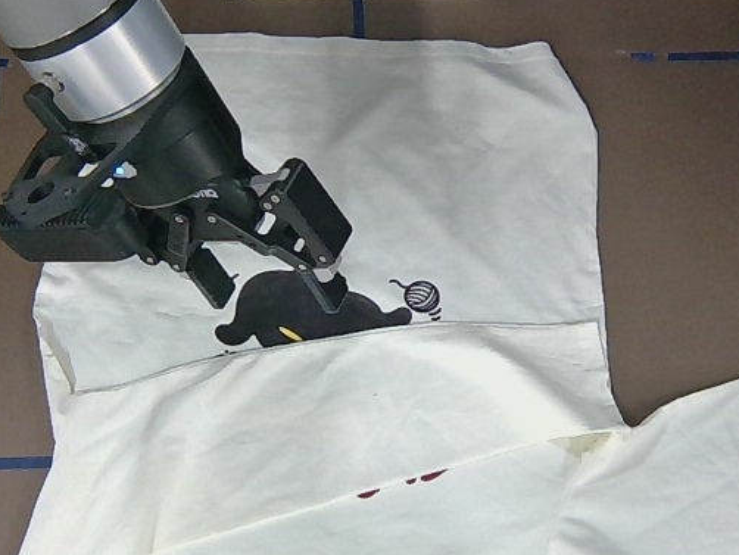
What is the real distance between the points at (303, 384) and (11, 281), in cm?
27.6
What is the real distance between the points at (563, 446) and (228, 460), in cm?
27.3
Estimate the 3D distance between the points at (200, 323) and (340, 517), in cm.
20.9
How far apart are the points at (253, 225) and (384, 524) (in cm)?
32.0
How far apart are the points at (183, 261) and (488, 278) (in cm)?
34.0
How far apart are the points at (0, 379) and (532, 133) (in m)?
0.520
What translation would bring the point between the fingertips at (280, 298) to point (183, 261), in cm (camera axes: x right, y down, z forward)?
-5.8, -2.3, -1.7
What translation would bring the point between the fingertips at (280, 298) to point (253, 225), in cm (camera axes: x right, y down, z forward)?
-0.5, -4.0, -6.8
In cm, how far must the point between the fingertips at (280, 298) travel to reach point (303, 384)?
21.3
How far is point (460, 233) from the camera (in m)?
0.920
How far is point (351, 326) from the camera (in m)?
0.874
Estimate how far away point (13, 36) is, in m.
0.479
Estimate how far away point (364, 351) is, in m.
0.864
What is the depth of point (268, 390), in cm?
84.8
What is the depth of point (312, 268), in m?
0.589
